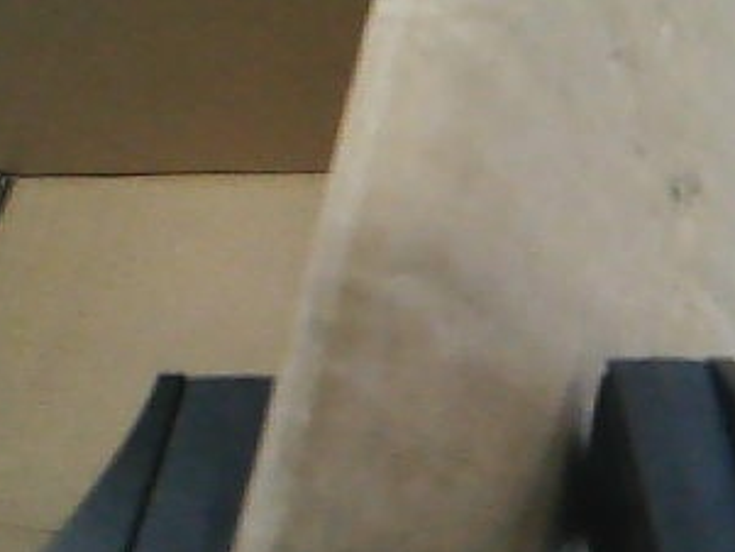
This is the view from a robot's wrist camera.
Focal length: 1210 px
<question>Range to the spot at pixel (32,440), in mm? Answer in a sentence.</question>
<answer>Along the camera's viewing axis, the spot at pixel (32,440) is 392 mm out.</answer>
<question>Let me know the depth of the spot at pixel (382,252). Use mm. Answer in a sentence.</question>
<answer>Looking through the camera, the spot at pixel (382,252) is about 85 mm away.</answer>
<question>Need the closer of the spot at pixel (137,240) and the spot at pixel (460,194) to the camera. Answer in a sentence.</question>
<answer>Comparing the spot at pixel (137,240) and the spot at pixel (460,194), the smaller distance from the camera belongs to the spot at pixel (460,194).</answer>
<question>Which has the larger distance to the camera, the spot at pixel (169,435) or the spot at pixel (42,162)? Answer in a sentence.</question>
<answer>When the spot at pixel (169,435) and the spot at pixel (42,162) are compared by camera distance, the farther is the spot at pixel (42,162).</answer>
